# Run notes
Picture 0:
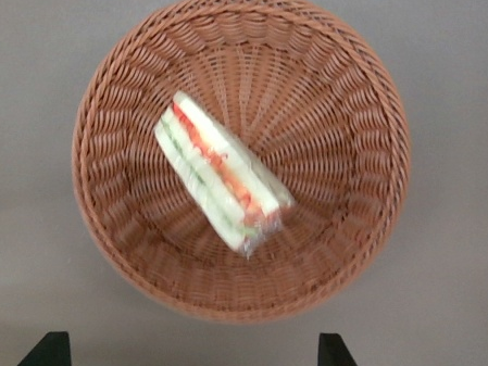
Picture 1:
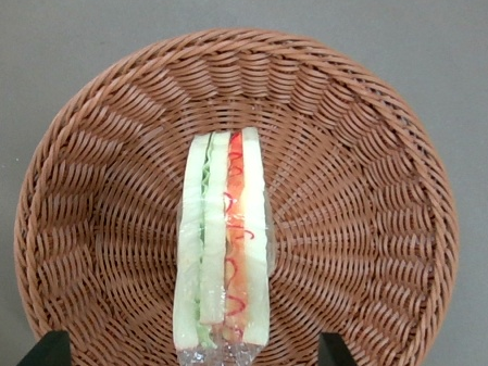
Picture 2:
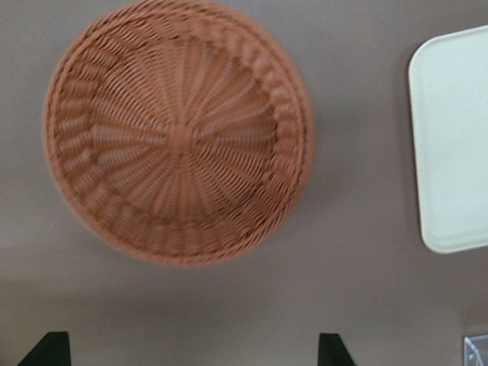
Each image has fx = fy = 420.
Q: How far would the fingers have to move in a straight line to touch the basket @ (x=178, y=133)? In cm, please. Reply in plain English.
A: Roughly 35.8cm.
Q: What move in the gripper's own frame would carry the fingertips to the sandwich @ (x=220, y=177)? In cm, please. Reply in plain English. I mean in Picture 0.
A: Shift 0.6cm to the right, 4.6cm up and 16.6cm forward.
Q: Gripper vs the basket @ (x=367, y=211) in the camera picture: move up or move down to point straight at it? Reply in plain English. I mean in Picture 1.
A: Head up to aim at the basket @ (x=367, y=211).
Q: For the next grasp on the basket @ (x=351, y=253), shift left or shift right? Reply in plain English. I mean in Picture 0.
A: right
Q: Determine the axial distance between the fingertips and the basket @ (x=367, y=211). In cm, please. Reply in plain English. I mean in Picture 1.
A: 15.6cm.
